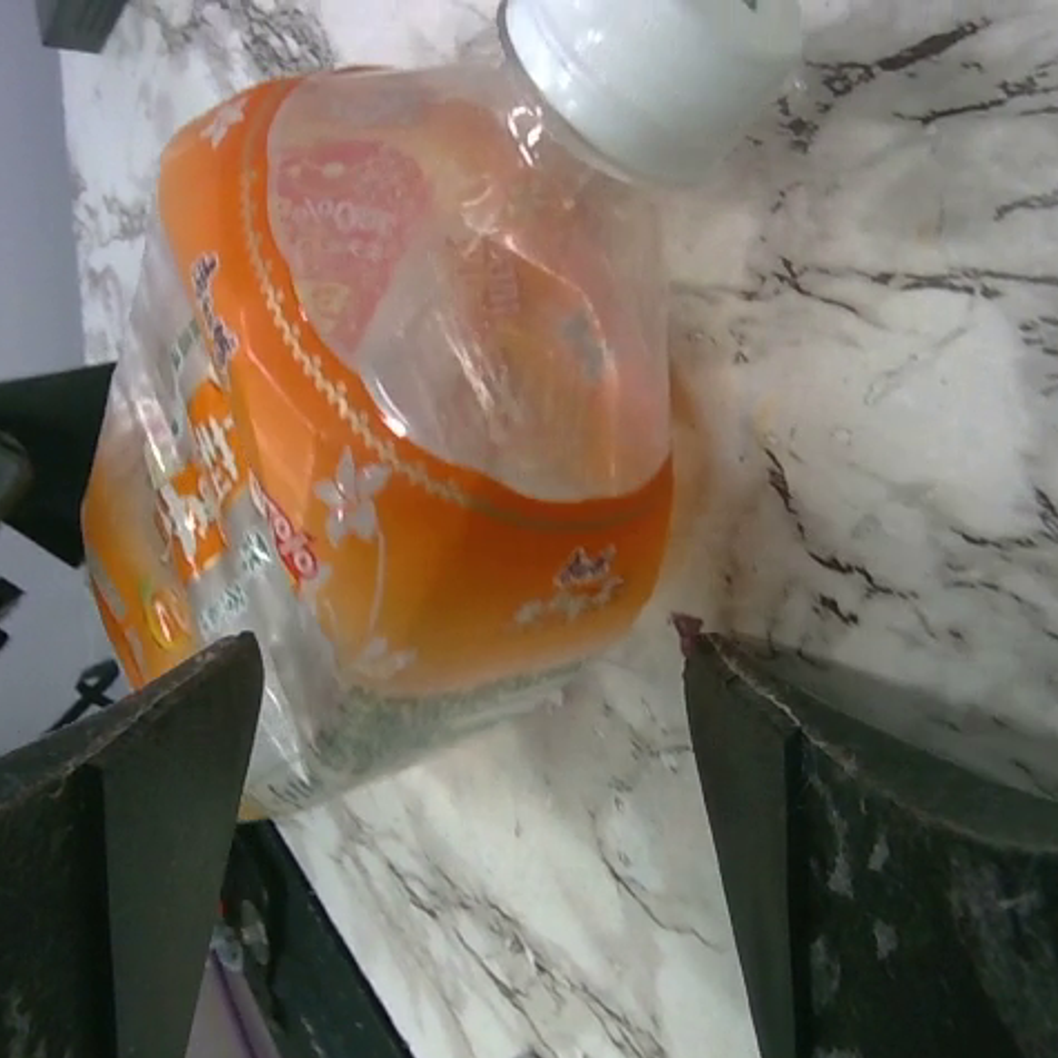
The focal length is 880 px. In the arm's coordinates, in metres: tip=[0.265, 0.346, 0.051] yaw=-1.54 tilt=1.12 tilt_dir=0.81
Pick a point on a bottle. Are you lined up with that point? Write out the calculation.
Bottle: at (413, 255)
Spot straight below the gripper: (471, 655)
Offset right in the picture ≈ 0.016 m, after correcting for the viewing angle (in raw pixels, the point is left of the landing spot)
Offset up in the picture ≈ 0.063 m
Picture right, in the arm's axes = (cos(yaw), sin(yaw)) = (cos(-1.54), sin(-1.54)) = (0.031, -1.000)
Picture up, in the arm's axes = (-sin(yaw), cos(yaw)) = (1.000, 0.031)
Move = offset right * picture right + offset up * picture up = 0.016 * (0.031, -1.000) + 0.063 * (1.000, 0.031) = (0.063, -0.014) m
Target = tip + move = (0.265, 0.346) + (0.063, -0.014) = (0.328, 0.332) m
Length of the move = sqrt(0.063^2 + (-0.014)^2) = 0.065 m
Lined up (within 0.02 m)? 0.065 >= 0.02, so no
